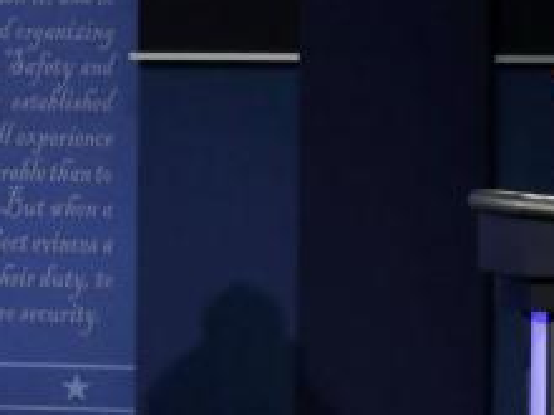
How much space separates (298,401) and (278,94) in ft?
3.07

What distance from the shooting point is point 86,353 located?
1632cm

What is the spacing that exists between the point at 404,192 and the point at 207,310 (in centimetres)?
73

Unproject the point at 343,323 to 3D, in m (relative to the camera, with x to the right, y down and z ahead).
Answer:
(0.20, 0.35, 16.10)

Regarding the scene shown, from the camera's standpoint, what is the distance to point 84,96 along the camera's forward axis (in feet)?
53.3

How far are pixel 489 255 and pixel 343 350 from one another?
615 cm

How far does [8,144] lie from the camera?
16283 millimetres

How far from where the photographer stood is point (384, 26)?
16.0 metres

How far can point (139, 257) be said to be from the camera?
16.3 m

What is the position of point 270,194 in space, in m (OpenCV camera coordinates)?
(-0.02, -0.04, 16.21)

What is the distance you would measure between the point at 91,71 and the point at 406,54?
3.29 feet

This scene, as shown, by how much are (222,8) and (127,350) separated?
1102 millimetres

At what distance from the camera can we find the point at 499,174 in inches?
629

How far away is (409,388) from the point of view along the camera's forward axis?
16.1 meters

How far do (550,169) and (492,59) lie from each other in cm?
38

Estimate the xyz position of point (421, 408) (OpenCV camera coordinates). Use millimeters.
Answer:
(436, 607, 16059)

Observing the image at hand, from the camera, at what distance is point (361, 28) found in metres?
16.0

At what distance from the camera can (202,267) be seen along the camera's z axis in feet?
53.3
